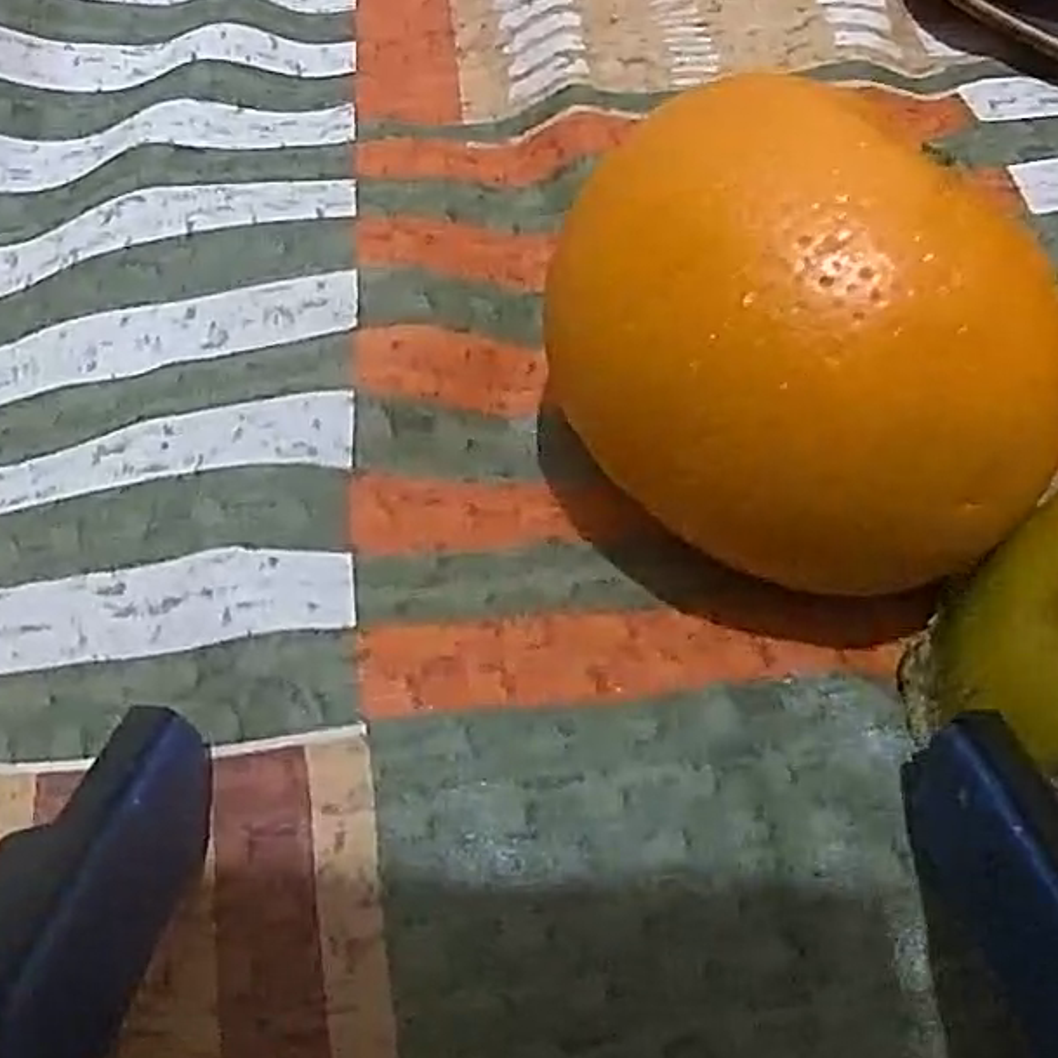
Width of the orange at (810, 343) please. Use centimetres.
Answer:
6.1
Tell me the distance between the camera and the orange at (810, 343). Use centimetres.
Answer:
10.3
